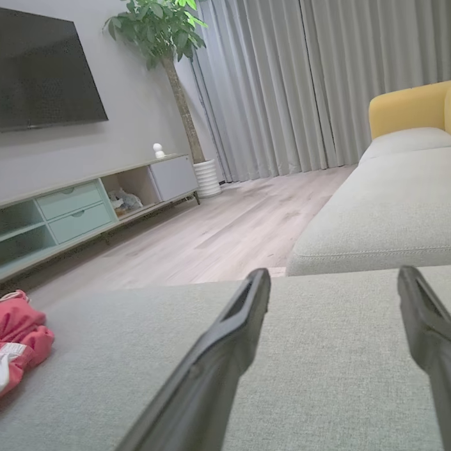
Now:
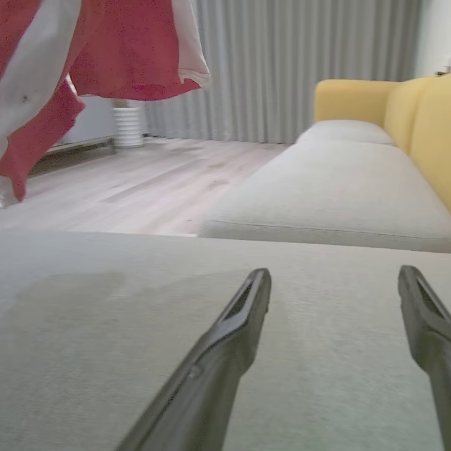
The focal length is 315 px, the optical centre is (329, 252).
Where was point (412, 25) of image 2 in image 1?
out of view
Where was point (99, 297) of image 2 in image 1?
hidden
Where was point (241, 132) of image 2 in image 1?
[304, 163]
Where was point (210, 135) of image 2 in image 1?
[276, 172]
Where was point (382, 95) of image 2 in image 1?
[438, 97]
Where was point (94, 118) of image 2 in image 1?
[179, 175]
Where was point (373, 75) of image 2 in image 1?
[425, 80]
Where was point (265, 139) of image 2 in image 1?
[326, 165]
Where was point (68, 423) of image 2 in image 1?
out of view
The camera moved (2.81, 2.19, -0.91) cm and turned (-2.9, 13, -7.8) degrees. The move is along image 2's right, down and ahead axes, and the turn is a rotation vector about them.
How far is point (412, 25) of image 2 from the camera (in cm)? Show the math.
Same point in image 1: out of view, so can't triangulate
Estimated depth ≈ 309.6 cm
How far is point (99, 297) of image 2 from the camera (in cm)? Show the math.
Same point in image 1: hidden, so can't triangulate
Estimated depth ≈ 29.8 cm
